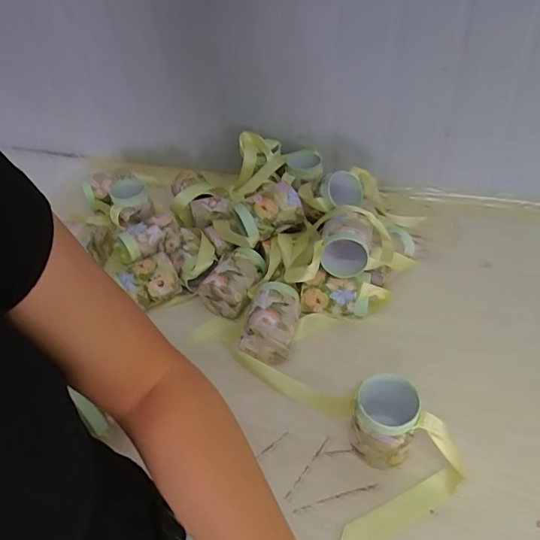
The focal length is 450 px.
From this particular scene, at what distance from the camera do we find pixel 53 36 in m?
0.980

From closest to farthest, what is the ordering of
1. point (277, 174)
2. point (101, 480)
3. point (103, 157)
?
point (101, 480), point (277, 174), point (103, 157)

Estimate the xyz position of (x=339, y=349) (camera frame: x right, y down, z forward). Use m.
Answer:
(0.100, 0.114, 0.644)

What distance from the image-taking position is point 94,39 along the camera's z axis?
0.949 m

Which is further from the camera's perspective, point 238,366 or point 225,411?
point 238,366

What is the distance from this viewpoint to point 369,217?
64.7 centimetres

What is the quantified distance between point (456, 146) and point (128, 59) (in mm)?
735

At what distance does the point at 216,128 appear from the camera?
885 mm

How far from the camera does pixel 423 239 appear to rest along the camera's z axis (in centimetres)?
79.4

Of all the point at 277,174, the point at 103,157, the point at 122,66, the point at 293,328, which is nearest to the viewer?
the point at 293,328

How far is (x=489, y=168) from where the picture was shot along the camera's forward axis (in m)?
1.068

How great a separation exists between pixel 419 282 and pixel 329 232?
19.9 centimetres

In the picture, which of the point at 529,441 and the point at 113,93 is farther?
the point at 113,93

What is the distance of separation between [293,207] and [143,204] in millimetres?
296

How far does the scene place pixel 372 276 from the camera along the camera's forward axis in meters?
0.670

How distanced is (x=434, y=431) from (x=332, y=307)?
231mm

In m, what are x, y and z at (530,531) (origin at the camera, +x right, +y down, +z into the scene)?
(0.273, 0.273, 0.468)

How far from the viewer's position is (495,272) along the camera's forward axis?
732 mm

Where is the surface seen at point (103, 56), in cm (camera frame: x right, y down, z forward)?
(-35.6, -45.6, 95.7)

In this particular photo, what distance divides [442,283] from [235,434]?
0.516m

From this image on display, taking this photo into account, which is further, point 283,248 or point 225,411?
point 283,248

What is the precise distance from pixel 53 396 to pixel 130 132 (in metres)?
0.863

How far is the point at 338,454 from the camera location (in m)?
0.537
